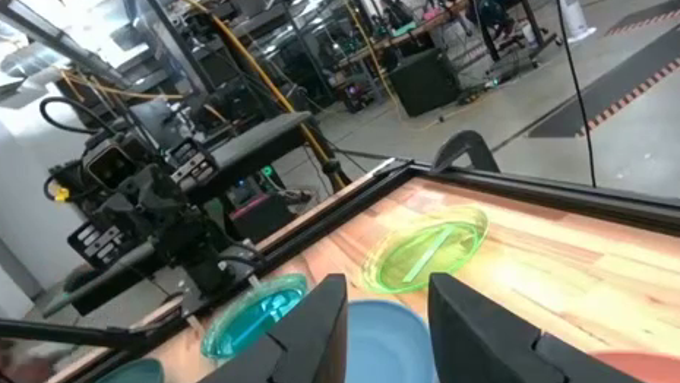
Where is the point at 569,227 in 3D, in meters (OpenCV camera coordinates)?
(0.212, 0.033, 0.430)

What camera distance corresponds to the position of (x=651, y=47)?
306.1 cm

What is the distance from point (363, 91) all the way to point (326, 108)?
45.9 centimetres

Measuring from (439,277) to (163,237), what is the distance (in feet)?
2.08

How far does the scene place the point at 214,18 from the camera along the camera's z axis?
1.30 m

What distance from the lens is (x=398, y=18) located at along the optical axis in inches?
189.18

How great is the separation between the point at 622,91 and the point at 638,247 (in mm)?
2781

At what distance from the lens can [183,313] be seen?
691 millimetres

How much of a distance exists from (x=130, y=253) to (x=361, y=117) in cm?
440.5

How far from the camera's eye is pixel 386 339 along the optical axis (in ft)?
1.34

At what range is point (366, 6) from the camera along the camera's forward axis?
5041mm

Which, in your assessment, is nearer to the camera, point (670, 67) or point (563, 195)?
point (563, 195)

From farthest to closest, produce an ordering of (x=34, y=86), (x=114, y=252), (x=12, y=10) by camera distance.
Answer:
(x=34, y=86) > (x=12, y=10) > (x=114, y=252)

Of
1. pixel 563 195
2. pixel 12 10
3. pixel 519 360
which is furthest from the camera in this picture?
pixel 12 10

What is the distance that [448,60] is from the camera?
4.21 m

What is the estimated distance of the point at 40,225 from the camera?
5.17m

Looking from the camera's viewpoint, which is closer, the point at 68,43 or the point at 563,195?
the point at 563,195

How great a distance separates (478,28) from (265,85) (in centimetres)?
334.1

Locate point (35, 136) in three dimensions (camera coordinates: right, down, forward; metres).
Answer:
(-3.195, -0.574, 5.022)

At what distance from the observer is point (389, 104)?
5.35 metres

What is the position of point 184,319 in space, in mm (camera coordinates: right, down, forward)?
(-227, 188, 690)

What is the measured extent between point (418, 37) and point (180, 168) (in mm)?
4437

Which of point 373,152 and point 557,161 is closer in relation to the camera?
point 557,161
